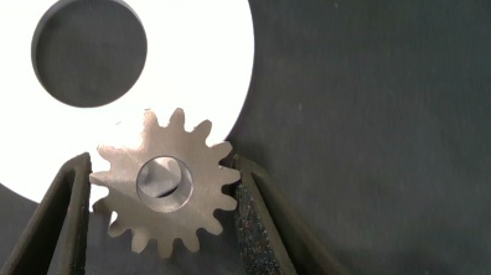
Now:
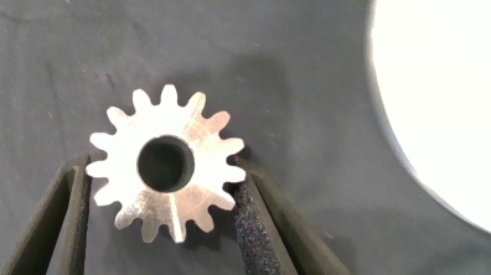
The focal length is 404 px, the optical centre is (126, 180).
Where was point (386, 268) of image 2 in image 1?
out of view
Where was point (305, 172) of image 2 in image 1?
out of view
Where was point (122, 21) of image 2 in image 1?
out of view
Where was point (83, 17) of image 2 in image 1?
out of view
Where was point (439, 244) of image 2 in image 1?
[19, 209]
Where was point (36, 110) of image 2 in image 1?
out of view
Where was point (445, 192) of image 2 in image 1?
out of view
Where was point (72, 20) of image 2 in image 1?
out of view
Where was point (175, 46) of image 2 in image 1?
out of view
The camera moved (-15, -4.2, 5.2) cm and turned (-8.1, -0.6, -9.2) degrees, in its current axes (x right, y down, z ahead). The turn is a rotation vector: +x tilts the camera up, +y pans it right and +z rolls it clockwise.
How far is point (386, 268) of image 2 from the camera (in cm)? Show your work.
Match in image 1: out of view, so can't triangulate
Depth ≈ 13.5 cm
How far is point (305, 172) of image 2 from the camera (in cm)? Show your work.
Match in image 1: out of view, so can't triangulate
Depth ≈ 13.2 cm
